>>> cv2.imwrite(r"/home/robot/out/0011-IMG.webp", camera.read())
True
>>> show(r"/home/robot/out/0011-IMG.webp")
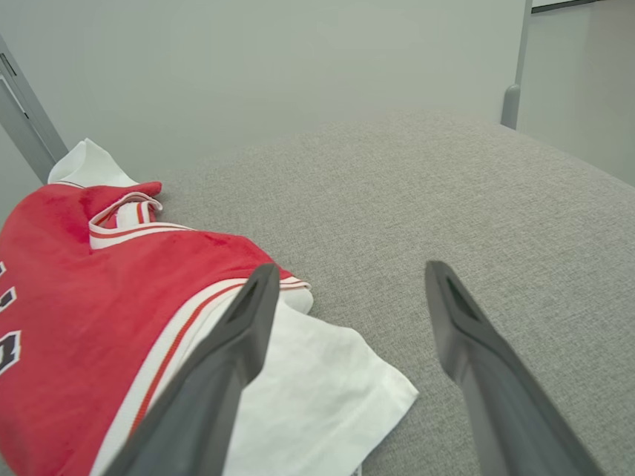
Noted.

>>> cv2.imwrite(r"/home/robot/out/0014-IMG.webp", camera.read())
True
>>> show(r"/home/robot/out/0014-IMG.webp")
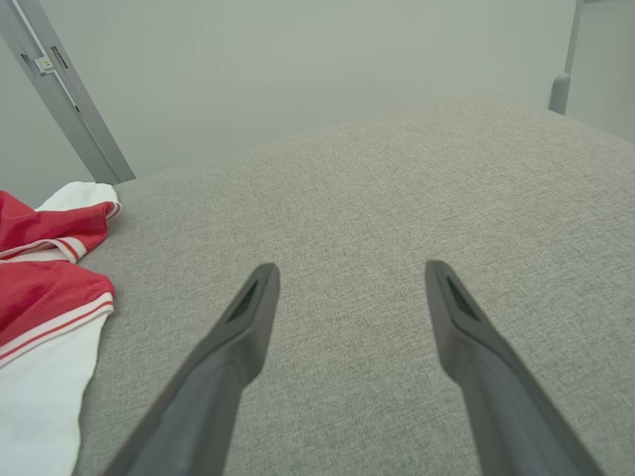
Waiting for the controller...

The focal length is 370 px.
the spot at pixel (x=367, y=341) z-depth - 20 cm
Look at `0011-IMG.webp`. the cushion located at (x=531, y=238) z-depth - 25 cm
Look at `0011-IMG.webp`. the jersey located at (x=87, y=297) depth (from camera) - 20 cm
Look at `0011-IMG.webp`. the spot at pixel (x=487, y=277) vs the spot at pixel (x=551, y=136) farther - The spot at pixel (x=551, y=136)
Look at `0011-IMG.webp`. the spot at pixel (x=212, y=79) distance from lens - 68 cm
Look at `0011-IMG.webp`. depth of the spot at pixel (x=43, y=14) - 57 cm
